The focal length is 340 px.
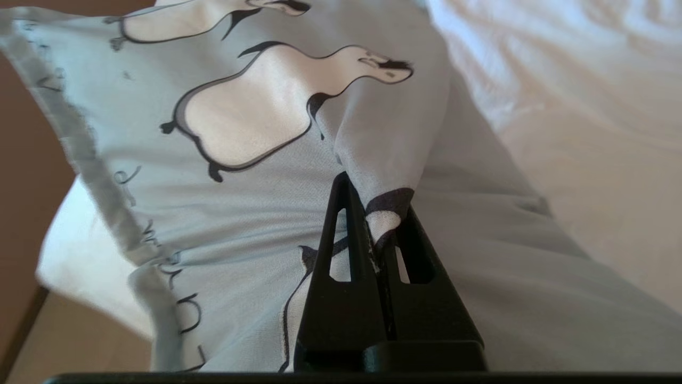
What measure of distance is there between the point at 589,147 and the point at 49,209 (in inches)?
68.66

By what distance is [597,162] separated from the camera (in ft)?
1.38

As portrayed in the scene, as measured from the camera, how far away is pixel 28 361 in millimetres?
1375

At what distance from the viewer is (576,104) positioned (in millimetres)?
453

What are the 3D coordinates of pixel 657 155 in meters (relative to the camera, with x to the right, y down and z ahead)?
(0.378, -0.047, 0.405)

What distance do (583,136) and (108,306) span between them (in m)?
0.74

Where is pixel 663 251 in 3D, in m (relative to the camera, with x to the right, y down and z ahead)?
(0.352, 0.062, 0.371)

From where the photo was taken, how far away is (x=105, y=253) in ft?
1.91

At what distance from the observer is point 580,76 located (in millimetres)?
466

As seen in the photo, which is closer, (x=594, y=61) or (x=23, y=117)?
(x=594, y=61)

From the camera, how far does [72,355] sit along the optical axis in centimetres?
132.5

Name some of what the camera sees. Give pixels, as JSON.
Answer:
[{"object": "penguin pillow", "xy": [240, 118]}]

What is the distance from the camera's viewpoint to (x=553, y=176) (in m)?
0.43

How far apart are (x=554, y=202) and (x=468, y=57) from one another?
0.25m

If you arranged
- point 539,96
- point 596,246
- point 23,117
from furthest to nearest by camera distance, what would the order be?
point 23,117 > point 539,96 > point 596,246

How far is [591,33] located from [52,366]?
1.91 m

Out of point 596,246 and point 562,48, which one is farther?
point 562,48

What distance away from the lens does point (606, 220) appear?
0.40 m
